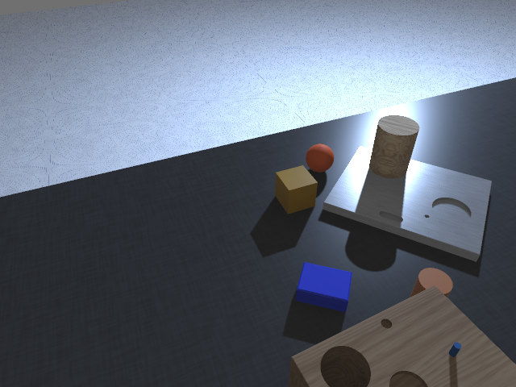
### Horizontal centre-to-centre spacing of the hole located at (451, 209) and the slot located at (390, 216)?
78mm

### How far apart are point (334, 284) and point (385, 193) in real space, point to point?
172mm

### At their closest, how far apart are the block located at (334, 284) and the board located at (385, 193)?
95mm

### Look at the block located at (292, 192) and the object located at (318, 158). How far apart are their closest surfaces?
32mm

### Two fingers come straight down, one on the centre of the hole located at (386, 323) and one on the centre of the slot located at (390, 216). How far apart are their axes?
195mm

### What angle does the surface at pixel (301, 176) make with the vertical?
90°

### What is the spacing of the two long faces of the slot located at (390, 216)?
11mm

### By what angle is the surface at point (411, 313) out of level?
0°

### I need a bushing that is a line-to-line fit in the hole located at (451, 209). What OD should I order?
45mm

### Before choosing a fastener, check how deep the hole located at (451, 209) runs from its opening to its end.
4mm

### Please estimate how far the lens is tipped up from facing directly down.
50°

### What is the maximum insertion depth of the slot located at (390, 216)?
5mm

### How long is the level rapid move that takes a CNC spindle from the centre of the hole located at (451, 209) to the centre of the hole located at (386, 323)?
242mm

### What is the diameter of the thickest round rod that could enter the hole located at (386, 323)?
8mm

